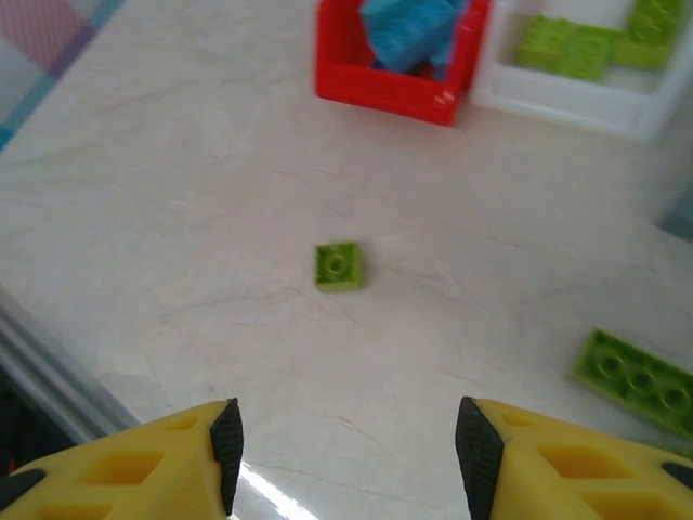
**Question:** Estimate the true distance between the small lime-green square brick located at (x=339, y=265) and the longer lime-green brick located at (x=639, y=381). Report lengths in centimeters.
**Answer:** 19.2 cm.

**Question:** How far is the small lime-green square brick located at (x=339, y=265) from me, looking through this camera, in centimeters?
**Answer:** 30.6 cm.

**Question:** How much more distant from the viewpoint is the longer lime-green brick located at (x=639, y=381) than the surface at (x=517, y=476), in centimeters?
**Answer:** 16.9 cm.

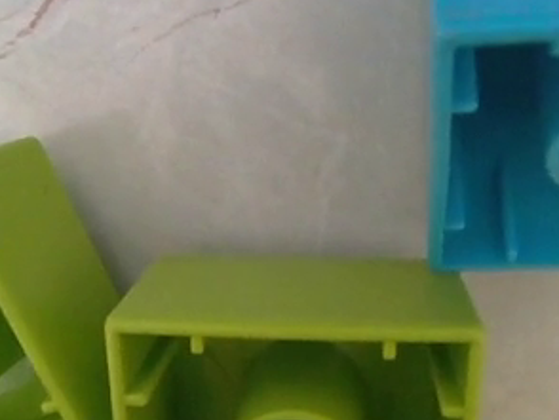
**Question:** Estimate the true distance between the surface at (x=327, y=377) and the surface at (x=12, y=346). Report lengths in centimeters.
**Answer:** 3.4 cm.

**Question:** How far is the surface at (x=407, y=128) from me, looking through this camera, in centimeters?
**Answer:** 7.9 cm.

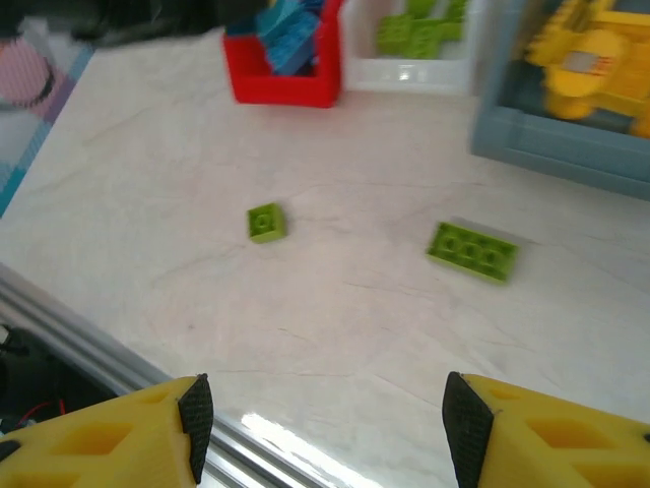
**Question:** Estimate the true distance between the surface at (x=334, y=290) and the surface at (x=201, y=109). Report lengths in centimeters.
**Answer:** 29.9 cm.

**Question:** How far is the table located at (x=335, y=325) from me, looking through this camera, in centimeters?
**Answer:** 35.7 cm.

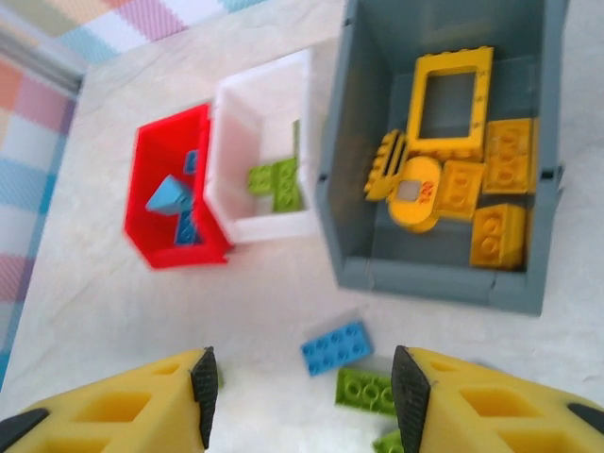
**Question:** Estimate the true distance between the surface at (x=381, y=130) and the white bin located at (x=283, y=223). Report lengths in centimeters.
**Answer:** 13.5 cm.

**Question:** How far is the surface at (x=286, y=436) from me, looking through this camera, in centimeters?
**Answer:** 36.4 cm.

